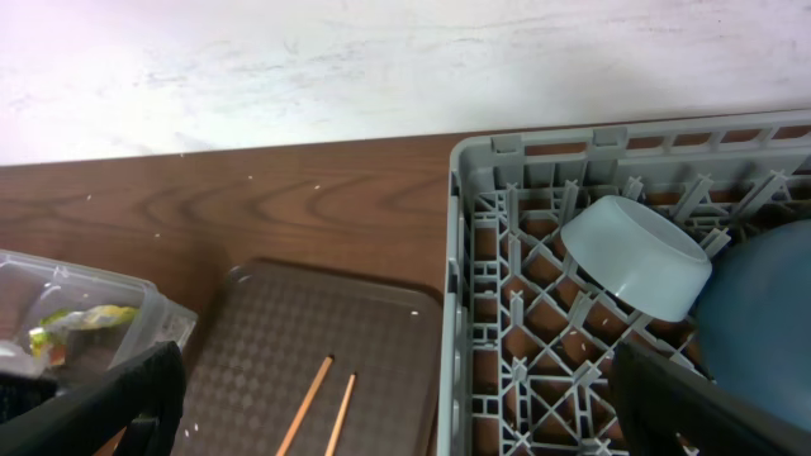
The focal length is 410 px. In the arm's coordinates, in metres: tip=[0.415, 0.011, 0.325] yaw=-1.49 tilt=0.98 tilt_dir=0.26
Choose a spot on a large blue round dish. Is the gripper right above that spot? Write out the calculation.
Large blue round dish: pixel (753, 309)
Spot straight below the gripper: (494, 444)
Error right in the picture ≈ 0.197 m
Error up in the picture ≈ 0.081 m
Picture right, in the arm's axes = (cos(yaw), sin(yaw)) = (cos(-1.49), sin(-1.49)) = (0.081, -0.997)
Picture up, in the arm's axes = (-sin(yaw), cos(yaw)) = (0.997, 0.081)
Move = error right × picture right + error up × picture up = 0.197 × (0.081, -0.997) + 0.081 × (0.997, 0.081) = (0.097, -0.190) m
Goal = tip + move = (0.415, 0.011) + (0.097, -0.190) = (0.512, -0.179) m
Distance to move = √(0.097² + (-0.190)²) = 0.213 m
Lined up (within 0.02 m)? 0.213 ≥ 0.02, so no
